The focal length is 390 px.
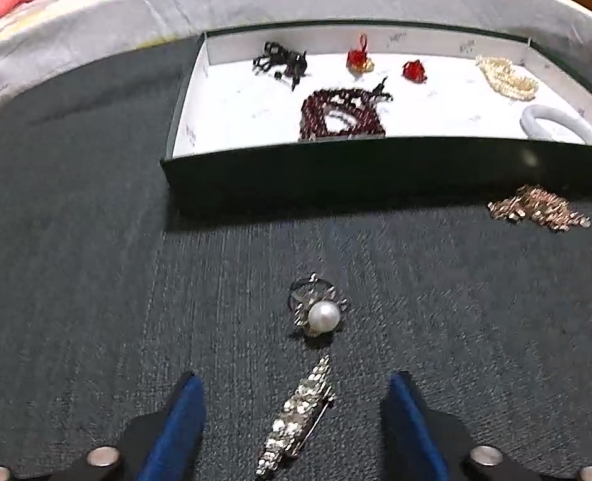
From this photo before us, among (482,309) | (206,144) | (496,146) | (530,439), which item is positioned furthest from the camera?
(206,144)

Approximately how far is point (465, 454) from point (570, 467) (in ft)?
0.241

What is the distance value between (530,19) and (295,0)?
14.26 inches

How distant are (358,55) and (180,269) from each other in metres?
0.233

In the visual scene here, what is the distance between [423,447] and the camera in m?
0.075

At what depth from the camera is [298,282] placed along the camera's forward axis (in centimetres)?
15.5

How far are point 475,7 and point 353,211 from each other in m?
0.485

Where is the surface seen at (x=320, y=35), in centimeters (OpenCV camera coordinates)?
(2.2, -18.4, 31.2)

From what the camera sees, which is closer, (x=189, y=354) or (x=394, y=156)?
(x=189, y=354)

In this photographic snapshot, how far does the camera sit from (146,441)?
0.076 metres

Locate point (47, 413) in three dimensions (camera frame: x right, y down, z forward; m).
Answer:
(-0.097, 0.064, 0.116)

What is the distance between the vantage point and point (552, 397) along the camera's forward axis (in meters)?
0.114

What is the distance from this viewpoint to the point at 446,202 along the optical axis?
0.186 m

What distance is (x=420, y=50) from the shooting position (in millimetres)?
326

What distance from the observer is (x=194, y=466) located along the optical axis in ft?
0.347

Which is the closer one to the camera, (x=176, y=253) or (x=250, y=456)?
(x=250, y=456)

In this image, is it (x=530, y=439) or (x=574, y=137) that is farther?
(x=574, y=137)

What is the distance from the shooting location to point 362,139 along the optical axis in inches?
6.30

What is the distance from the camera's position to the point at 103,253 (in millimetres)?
171

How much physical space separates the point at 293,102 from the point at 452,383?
0.680ft

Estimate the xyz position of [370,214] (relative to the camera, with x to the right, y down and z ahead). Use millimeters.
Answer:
(35, -12, 181)

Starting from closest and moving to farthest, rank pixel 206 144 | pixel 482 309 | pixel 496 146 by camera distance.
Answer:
pixel 482 309
pixel 496 146
pixel 206 144

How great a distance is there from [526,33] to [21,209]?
26.18 inches
